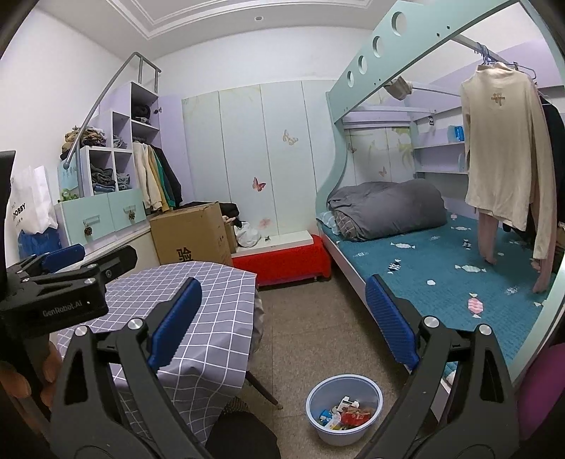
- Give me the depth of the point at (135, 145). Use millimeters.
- 1320 millimeters
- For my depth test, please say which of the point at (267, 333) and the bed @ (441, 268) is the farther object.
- the point at (267, 333)
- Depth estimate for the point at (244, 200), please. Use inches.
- 78.8 inches
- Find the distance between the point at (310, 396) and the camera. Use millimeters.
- 527 millimeters
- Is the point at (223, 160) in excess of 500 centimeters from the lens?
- no
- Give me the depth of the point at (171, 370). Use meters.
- 0.241 meters
